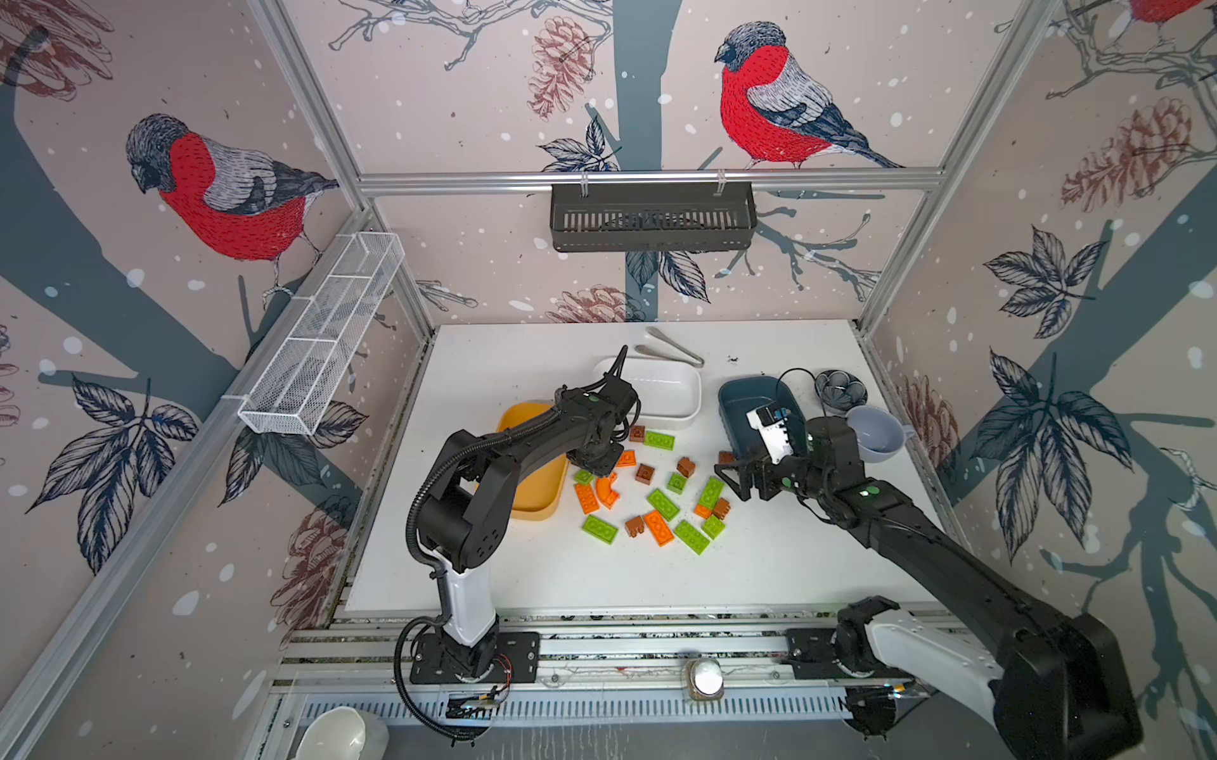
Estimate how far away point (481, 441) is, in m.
0.531
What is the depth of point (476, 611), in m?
0.613
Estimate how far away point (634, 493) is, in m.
0.938
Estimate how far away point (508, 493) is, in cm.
50.5
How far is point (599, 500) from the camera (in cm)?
92.2
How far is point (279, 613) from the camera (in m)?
0.749
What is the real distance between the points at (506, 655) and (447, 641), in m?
0.141
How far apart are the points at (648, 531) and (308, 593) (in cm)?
61.6
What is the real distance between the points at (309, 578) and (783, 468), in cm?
84.5
